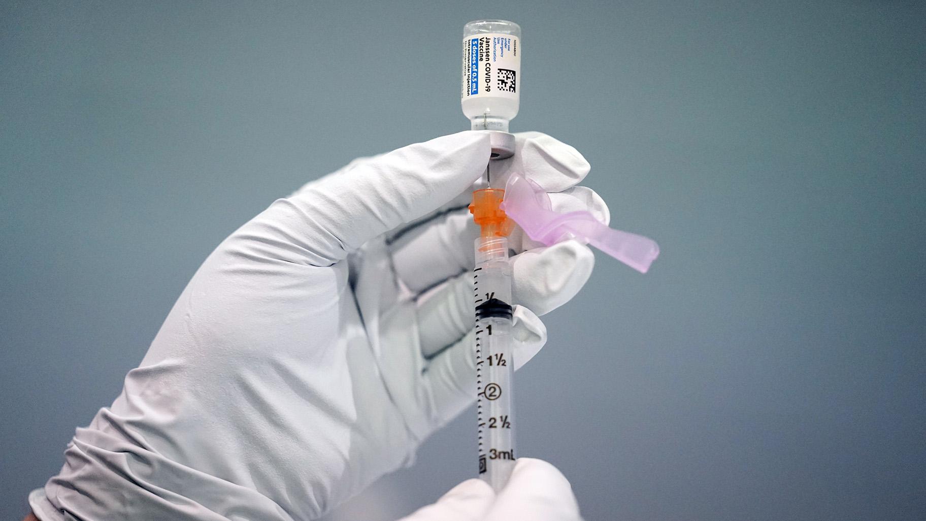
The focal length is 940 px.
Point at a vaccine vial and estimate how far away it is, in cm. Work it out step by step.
Location: (491, 73)
Edge pixels: (489, 130), (493, 20)
Span in pixels = sqrt((493 - 489)**2 + (130 - 20)**2) = 110 px
Physical span ~ 3.0 cm
Depth = focal length * physical span / span in pixels = 940 * 3.0 / 110 = 25.6 cm
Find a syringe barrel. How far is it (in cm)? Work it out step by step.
Location: (494, 360)
Edge pixels: (492, 237), (497, 489)
Span in pixels = sqrt((497 - 492)**2 + (489 - 237)**2) = 252 px
Physical span ~ 6.7 cm
Depth = focal length * physical span / span in pixels = 940 * 6.7 / 252 = 25.0 cm
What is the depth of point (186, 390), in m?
0.255
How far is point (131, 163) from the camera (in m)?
0.365
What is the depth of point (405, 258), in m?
0.303
